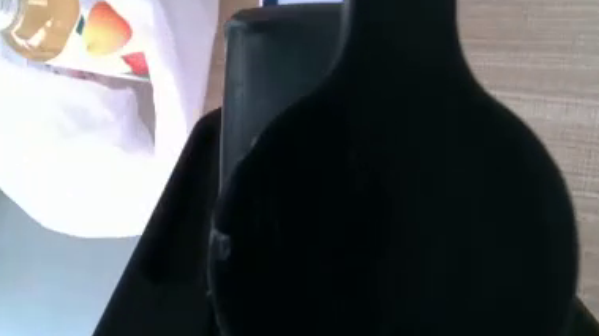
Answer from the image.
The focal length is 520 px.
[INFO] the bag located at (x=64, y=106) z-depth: 402 millimeters
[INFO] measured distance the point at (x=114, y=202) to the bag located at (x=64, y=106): 92 millimeters
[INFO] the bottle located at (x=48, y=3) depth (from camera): 330 millimeters
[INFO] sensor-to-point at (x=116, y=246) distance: 1470 millimeters
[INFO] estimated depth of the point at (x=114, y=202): 382 millimeters
